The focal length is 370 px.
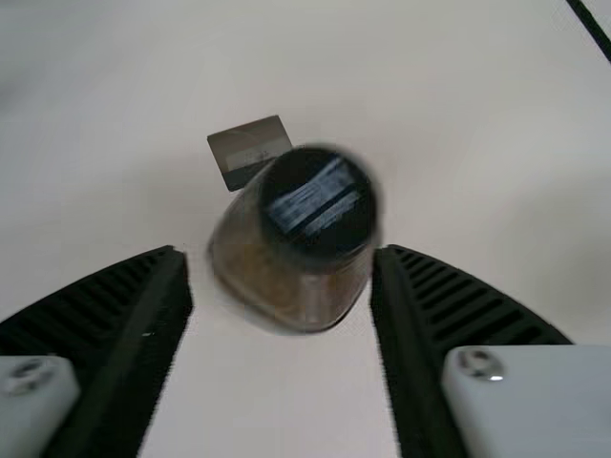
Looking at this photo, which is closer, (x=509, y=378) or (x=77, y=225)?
(x=509, y=378)

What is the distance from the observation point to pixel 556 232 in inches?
12.40

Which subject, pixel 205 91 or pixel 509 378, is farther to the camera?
pixel 205 91

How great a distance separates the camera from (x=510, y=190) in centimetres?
32.0

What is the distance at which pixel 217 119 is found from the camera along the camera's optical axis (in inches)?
11.90

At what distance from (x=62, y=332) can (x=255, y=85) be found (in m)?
0.275

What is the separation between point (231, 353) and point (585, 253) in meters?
0.301

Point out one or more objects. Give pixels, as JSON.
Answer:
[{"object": "black-capped bottle", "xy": [296, 272]}]

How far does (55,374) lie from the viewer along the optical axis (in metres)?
0.065

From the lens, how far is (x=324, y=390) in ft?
0.833

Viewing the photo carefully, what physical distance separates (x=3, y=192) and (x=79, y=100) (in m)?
0.088

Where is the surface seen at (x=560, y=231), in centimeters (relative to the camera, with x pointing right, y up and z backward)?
(21.9, -0.7, -31.6)

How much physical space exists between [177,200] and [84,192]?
0.066 m

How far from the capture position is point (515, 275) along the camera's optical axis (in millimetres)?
298

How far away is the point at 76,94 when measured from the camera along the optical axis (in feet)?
0.956

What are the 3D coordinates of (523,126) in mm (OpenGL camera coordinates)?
(202, 90, -342)

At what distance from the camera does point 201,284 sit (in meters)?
0.263

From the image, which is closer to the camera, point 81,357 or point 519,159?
point 81,357
